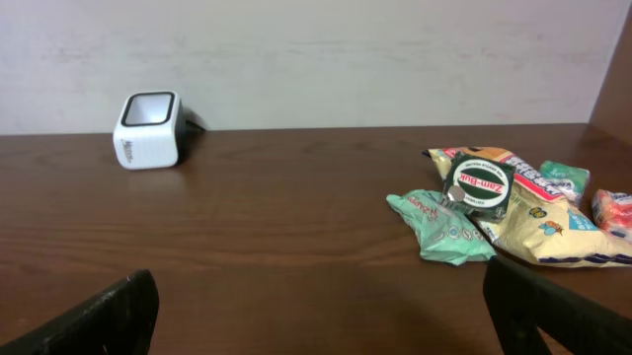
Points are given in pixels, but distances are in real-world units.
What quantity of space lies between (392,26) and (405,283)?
420 millimetres

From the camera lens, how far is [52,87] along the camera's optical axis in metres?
0.571

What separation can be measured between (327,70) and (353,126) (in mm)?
119

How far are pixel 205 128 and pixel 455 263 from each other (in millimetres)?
494

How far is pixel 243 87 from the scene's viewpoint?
1.891 ft

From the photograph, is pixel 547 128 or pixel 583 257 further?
pixel 547 128

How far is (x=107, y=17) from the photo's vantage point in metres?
0.504

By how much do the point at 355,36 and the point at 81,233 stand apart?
0.483 meters

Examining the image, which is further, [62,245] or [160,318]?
[62,245]

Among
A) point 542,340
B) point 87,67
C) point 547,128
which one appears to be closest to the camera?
point 542,340

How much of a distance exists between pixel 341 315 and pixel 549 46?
591mm

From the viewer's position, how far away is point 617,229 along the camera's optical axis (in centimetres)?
33.3

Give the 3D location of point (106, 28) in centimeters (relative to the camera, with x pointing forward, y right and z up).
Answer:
(51.3, -33.5, 24.0)

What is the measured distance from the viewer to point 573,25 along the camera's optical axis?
0.538 meters

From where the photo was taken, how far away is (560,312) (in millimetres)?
66

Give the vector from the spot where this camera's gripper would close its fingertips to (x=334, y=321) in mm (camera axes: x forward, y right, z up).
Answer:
(174, 18, -88)

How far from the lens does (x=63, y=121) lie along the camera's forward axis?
607 millimetres

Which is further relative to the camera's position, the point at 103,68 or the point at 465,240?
the point at 103,68

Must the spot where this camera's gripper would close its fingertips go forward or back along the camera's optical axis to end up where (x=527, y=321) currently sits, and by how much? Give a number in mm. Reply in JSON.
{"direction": "back", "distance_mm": 17}

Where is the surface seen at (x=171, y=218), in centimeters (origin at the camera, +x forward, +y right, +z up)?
(39.1, -17.3, -5.2)

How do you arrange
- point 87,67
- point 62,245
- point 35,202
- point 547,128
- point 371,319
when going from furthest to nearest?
point 547,128, point 87,67, point 35,202, point 62,245, point 371,319

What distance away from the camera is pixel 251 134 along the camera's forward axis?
0.606 metres

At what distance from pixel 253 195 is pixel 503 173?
30.0 cm

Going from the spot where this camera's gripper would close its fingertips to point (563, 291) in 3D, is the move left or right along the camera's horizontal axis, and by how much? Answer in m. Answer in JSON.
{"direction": "right", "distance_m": 0.056}

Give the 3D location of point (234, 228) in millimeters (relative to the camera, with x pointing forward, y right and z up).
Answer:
(375, -92, -61)

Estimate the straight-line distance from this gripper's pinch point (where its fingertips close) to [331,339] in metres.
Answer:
0.188

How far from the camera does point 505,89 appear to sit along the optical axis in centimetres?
59.1
